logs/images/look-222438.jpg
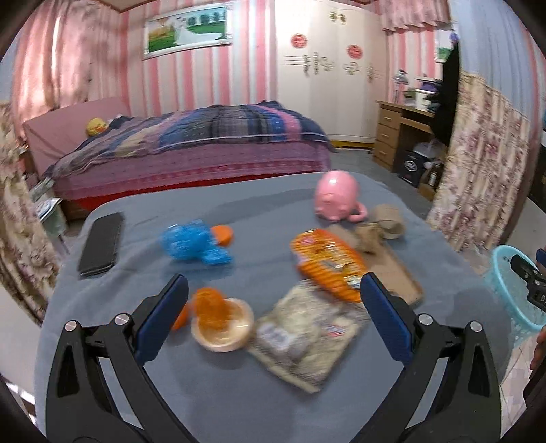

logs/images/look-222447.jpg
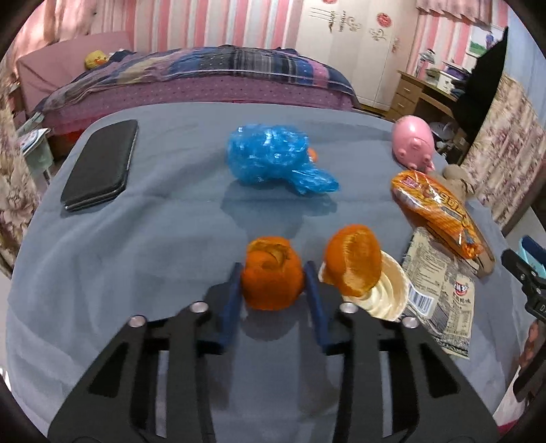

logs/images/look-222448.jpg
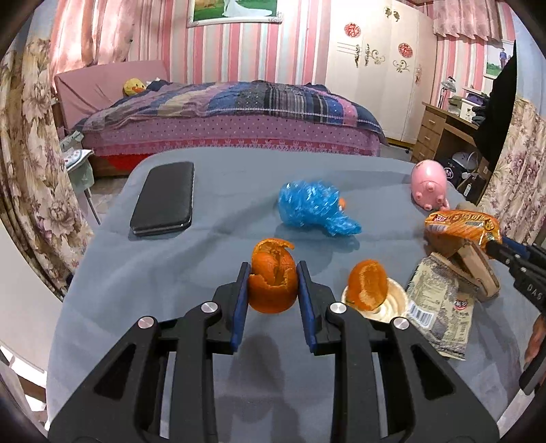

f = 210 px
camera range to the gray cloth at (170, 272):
7.1 inches
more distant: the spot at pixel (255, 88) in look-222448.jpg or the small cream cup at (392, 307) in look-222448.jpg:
the spot at pixel (255, 88) in look-222448.jpg
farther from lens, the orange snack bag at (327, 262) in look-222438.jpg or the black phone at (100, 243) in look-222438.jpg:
the black phone
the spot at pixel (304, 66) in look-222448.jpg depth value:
94.3 inches
